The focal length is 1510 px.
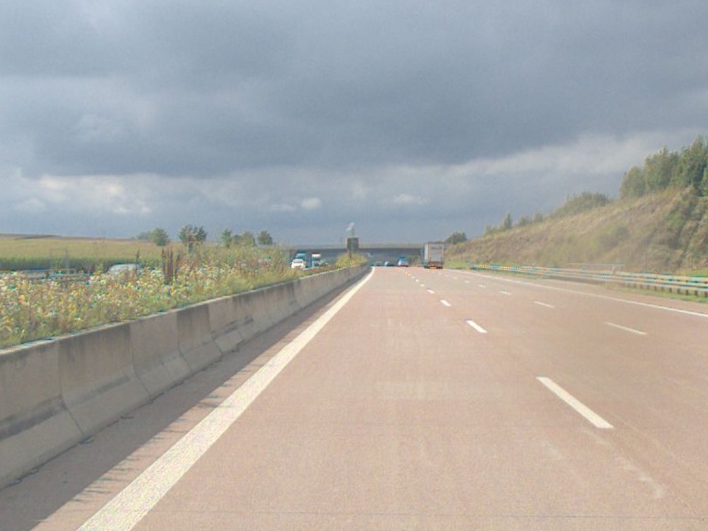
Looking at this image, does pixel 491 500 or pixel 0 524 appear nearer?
pixel 0 524

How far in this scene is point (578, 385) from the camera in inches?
736

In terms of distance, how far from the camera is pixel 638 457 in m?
11.9

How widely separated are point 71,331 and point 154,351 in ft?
12.0

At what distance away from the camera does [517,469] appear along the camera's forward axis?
11.2m

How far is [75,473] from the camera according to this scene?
10.7 meters

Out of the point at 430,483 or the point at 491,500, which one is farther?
the point at 430,483

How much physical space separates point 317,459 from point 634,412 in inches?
191

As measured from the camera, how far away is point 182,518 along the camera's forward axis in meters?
8.92

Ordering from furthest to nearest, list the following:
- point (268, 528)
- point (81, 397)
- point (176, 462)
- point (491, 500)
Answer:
point (81, 397), point (176, 462), point (491, 500), point (268, 528)

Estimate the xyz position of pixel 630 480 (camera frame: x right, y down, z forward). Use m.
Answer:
(1.94, 1.44, 10.55)

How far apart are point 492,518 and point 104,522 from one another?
7.43 ft

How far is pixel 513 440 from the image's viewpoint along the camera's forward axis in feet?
42.5

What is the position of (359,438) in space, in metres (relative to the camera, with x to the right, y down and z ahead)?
(0.05, 1.41, 12.95)

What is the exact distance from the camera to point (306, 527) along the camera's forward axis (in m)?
8.71

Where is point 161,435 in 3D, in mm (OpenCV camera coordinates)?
(-1647, 1393, 13075)

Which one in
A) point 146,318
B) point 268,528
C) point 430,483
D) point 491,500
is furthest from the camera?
point 146,318

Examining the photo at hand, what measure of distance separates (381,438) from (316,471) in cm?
214

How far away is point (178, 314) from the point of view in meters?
19.5

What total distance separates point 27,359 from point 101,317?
12.2 feet

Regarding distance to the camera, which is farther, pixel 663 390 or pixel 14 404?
pixel 663 390

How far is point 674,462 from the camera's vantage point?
38.0ft

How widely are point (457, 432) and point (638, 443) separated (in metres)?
1.65
